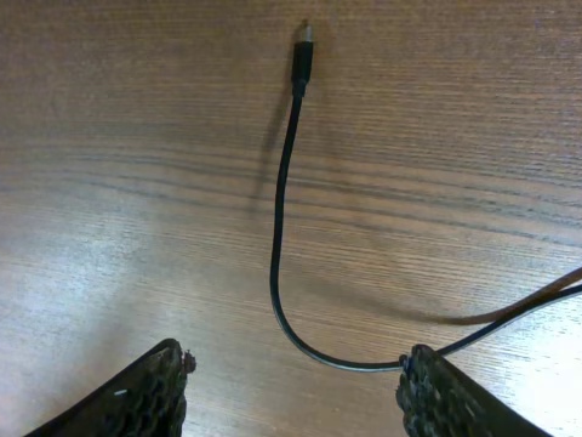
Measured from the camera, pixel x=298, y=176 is 8.6 inches away.
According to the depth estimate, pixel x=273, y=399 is 11.3 inches from the camera.
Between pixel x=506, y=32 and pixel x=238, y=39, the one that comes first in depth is pixel x=506, y=32.
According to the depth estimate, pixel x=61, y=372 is 14.0 inches from the camera.
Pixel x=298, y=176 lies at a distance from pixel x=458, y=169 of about 3.2 inches.
